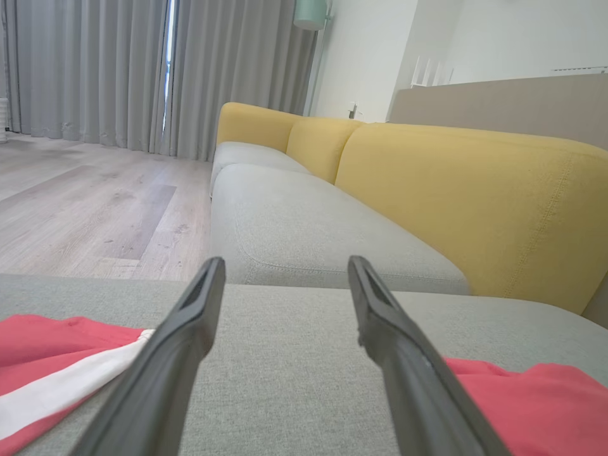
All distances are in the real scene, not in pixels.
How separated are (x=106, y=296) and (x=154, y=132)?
3354 mm

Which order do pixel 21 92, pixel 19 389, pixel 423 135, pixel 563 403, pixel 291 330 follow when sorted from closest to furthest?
pixel 19 389 < pixel 563 403 < pixel 291 330 < pixel 423 135 < pixel 21 92

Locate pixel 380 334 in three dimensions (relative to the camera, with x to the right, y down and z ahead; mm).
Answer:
(20, 28, 80)

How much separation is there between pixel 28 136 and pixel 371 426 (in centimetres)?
384.9

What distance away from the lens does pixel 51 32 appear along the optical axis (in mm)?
2672

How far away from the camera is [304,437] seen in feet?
0.660

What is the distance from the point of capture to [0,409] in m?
0.166

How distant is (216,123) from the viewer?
3.327 m

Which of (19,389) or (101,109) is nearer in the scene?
(19,389)

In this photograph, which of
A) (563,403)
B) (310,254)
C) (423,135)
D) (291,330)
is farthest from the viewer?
(423,135)

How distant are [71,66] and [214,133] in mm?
1446

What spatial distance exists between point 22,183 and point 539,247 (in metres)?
2.261

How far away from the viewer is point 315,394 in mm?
238

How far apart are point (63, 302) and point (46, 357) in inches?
3.94

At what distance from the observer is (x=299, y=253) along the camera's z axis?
610 millimetres

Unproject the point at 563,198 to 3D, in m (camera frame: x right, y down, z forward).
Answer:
(0.534, -0.060, 0.655)

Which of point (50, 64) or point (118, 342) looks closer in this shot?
point (118, 342)

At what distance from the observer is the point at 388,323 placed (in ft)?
0.255

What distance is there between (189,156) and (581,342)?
347.4cm

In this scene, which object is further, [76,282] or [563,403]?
[76,282]

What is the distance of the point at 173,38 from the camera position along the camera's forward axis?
2984 mm

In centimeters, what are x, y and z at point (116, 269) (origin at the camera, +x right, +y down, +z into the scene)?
(-64.2, 14.1, 100.8)

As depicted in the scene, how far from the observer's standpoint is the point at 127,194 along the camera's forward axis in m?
1.769
